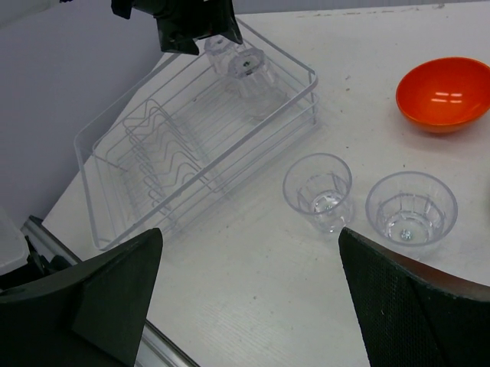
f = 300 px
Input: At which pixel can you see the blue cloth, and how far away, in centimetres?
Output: no blue cloth in view
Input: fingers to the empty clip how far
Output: empty clip not visible
Input: orange-red bowl visible? Yes or no?
Output: yes
